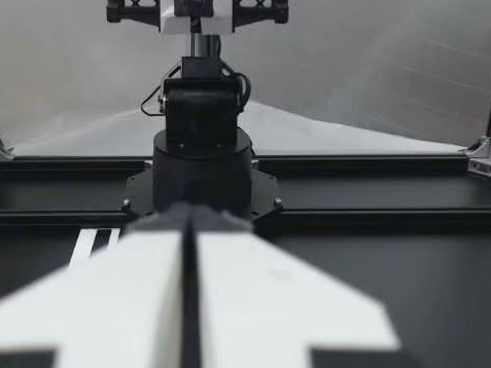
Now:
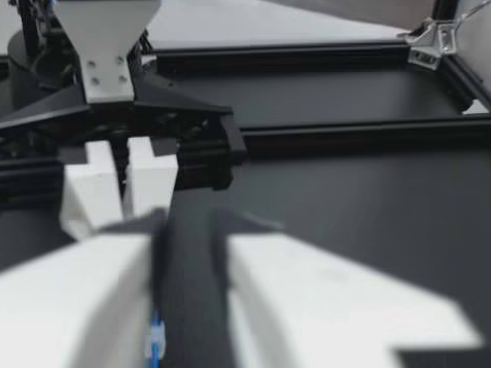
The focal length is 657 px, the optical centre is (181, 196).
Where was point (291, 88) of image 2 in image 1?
[368, 184]
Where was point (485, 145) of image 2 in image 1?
out of view
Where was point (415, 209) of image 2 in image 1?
[470, 265]
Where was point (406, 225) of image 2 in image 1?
[461, 276]
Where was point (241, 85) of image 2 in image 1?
[326, 181]
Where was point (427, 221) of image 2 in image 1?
[480, 274]
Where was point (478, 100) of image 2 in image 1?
out of view
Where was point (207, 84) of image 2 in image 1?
[299, 180]
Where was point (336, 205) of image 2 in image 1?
[404, 260]
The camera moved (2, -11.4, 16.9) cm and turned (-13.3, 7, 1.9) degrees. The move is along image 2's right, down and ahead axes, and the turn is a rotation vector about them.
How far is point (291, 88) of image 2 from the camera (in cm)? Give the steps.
Match in image 1: (368, 184)
Lens distortion: small
Without the rotation = (368, 184) rotated by (13.3, -7, -1.9) degrees = (285, 25)
Disparity in y = 25 − 88 = -63 px
Pixels from centre = 25 − 196 = -171 px
Depth = (focal length × move down − pixels from centre × move ahead) / disparity = (657 × (-11.4) − (-171) × 16.9) / (-63) = (-7489.8 − (-2889.9)) / (-63) = -4599.9 / (-63) = 73.0 cm
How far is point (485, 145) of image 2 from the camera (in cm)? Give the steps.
Match in image 1: out of view, so can't triangulate
Depth ≈ 64.6 cm
